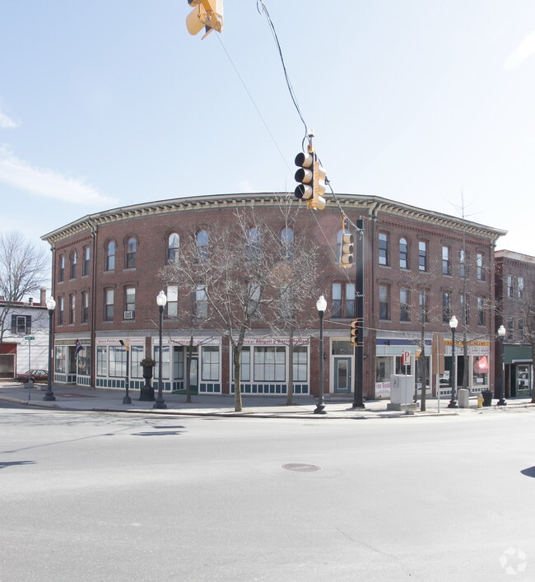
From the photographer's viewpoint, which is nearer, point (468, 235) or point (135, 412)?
point (135, 412)

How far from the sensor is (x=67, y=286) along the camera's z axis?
38.3 metres

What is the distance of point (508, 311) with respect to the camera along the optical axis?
38.3m

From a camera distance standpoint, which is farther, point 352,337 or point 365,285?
point 365,285

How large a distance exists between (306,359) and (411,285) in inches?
314

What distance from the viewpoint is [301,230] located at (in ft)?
92.7

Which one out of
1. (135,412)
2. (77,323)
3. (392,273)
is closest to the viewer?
(135,412)

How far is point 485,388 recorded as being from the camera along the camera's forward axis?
37531 mm

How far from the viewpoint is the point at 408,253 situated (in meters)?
31.9

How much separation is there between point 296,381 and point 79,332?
1640 centimetres

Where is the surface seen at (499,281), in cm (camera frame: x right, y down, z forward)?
(1725, -67, 4000)

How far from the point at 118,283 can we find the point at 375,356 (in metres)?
16.0

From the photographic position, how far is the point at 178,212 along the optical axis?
3072cm

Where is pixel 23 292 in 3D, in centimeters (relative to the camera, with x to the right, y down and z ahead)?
(-2100, 14, 4622)

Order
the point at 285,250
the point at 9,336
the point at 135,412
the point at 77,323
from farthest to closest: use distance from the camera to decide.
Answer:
the point at 9,336 → the point at 77,323 → the point at 285,250 → the point at 135,412

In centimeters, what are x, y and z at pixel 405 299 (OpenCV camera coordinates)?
(814, 49, 3173)

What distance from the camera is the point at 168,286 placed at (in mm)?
30875

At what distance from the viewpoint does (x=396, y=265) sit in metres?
31.0

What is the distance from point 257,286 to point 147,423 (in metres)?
7.58

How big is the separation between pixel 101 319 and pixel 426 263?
20.6 meters

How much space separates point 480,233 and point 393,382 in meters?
16.8

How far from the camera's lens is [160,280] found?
31000mm

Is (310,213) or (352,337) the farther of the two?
(310,213)
